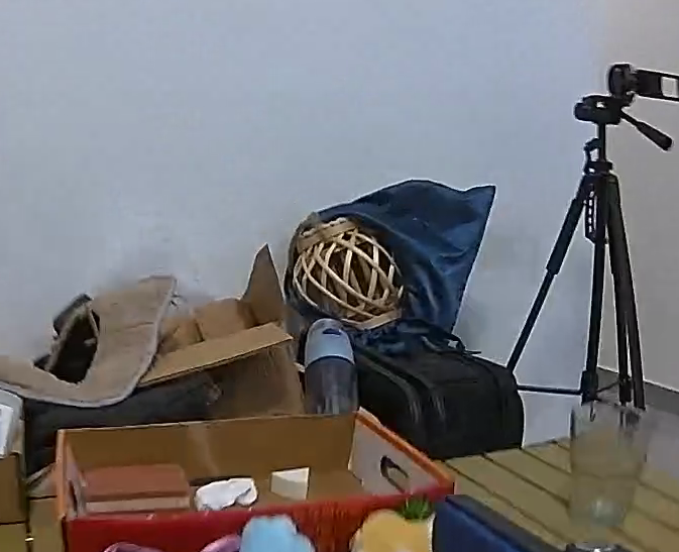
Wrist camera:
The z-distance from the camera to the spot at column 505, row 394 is 1.15 meters.
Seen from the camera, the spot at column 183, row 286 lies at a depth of 1.31 meters.
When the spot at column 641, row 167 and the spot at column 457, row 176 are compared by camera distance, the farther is the spot at column 641, row 167.
